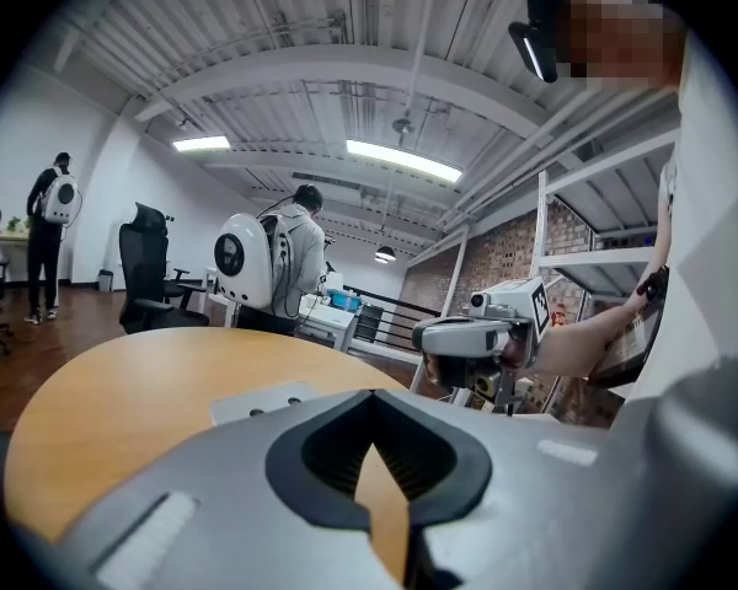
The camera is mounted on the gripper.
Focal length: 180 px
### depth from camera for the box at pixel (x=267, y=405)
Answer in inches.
The depth is 12.6 inches.

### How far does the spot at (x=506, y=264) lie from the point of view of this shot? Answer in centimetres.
207.3 centimetres or so.

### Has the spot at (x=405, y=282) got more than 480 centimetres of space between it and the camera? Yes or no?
yes

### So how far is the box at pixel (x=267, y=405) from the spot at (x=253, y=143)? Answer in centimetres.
About 463.8 centimetres.

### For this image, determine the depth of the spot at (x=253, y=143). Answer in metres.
The depth is 2.778 metres.

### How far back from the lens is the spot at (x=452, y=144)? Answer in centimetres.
That's 209.9 centimetres.

